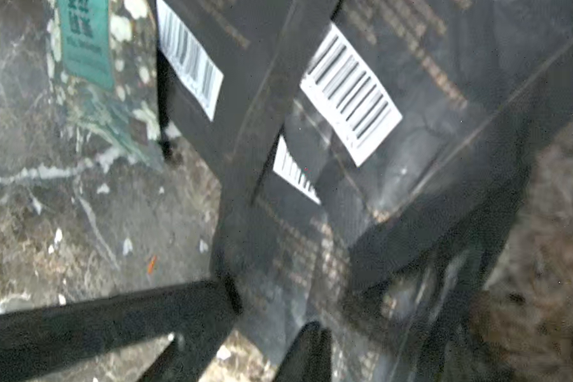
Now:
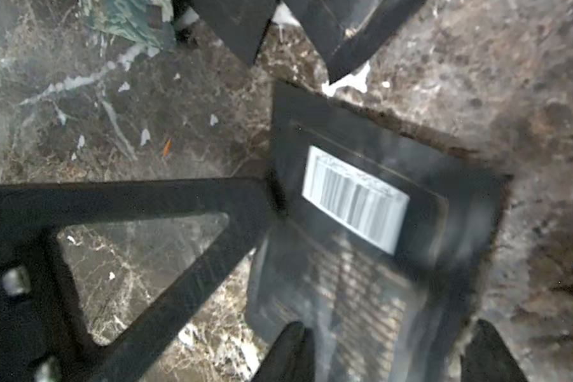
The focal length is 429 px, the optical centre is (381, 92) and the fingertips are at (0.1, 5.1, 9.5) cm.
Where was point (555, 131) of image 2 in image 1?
out of view
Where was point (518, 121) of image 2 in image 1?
[571, 331]
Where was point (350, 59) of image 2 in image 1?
[381, 248]
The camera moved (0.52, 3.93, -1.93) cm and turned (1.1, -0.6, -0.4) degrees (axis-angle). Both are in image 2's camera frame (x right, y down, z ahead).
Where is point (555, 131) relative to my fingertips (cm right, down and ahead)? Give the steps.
In image 1: out of view, so can't triangulate
Depth: about 9.8 cm
Right of the camera = (x - centre x) * depth / focal length = (555 - 381) * 9.8 / 429 = 4.0 cm
Down from the camera = (y - centre y) * depth / focal length = (131 - 92) * 9.8 / 429 = 0.9 cm
From the fingertips = (right, down, depth) - fingertips = (4.0, 0.9, 9.8) - (0.1, 5.1, 9.5) = (3.9, -4.2, 0.3) cm
Between the fingers? no
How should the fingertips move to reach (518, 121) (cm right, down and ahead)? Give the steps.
In image 1: (571, 331)
Lens distortion: small
Corrected for the turn = (571, 331) rotated by (-1.1, 0.6, 0.4) degrees = (577, 344)
Parallax in y = 344 - 121 = 223 px
Pixels from centre = 344 - 92 = 252 px
Depth = (focal length * move down - pixels from centre * move ahead) / parallax = (429 * 3.93 - 252 * (-1.93)) / 223 = (1685.97 - (-486.36)) / 223 = 2172.33 / 223 = 9.7 cm
Right of the camera = (x - centre x) * depth / focal length = (518 - 381) * 9.7 / 429 = 3.1 cm
Down from the camera = (y - centre y) * depth / focal length = (121 - 92) * 9.7 / 429 = 0.7 cm
From the fingertips = (right, down, depth) - fingertips = (3.1, 0.7, 9.7) - (0.1, 5.1, 9.5) = (3.0, -4.4, 0.2) cm
Between the fingers? no
